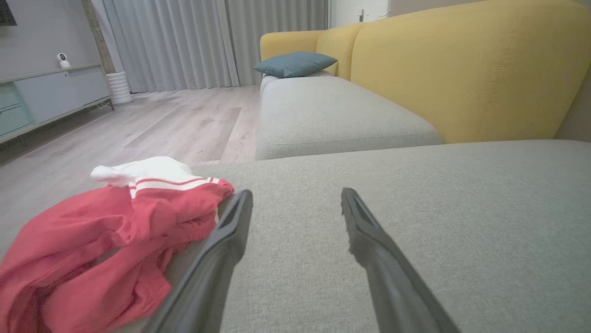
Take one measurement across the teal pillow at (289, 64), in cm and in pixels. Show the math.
Actual size ≈ 65.5 cm
Opposite edges: (254, 67), (336, 61)
Size in the image = sqrt((336 - 254)^2 + (67 - 61)^2) = 82 px
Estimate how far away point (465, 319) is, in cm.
18.0
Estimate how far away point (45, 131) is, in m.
1.978
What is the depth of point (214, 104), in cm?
251.5
